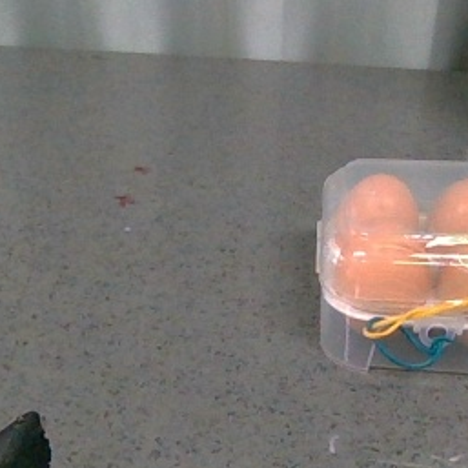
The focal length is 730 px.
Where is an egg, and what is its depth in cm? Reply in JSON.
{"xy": [379, 204], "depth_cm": 33.9}
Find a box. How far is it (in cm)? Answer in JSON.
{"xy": [432, 248], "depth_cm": 30.3}
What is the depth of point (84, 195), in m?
0.460
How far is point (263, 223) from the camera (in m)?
0.440
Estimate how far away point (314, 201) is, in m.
0.470
